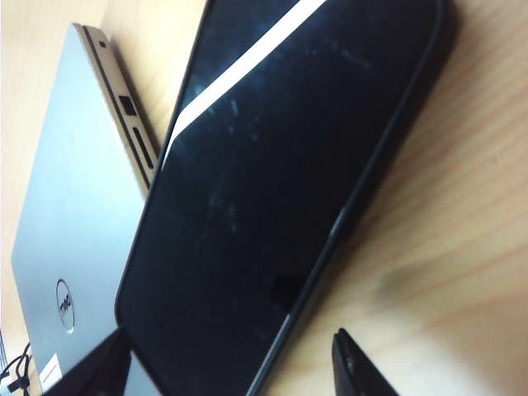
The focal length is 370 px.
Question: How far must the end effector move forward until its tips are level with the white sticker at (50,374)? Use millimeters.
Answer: Looking down the gripper's axis, the fingertips are behind the white sticker at (50,374) by 137 millimeters.

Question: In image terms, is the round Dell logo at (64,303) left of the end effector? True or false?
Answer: true

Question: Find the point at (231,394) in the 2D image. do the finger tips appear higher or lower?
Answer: The finger tips are higher in the 2D image.

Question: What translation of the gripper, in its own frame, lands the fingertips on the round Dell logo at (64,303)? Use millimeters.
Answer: Using the gripper's own axes, the move from the fingertips to the round Dell logo at (64,303) is 145 millimeters left, 132 millimeters down and 132 millimeters forward.

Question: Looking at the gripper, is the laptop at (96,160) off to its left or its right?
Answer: Horizontally, the laptop at (96,160) is offset from the gripper to the left.

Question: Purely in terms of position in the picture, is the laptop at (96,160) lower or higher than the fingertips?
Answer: The laptop at (96,160) is higher in the picture.

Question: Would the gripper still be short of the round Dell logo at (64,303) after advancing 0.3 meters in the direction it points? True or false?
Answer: false

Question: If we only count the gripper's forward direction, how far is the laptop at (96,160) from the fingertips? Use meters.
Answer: The gripper's remaining advance to be level with the laptop at (96,160) is 0.12 meters.

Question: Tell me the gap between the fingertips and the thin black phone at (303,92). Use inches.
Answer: The thin black phone at (303,92) is located 3 inches from the end effector's fingertips.

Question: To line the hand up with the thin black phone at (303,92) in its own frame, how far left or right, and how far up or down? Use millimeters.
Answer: In the gripper's own frame, pointing the fingers straight at the thin black phone at (303,92) calls for a shift of 18 millimeters right and 52 millimeters up.

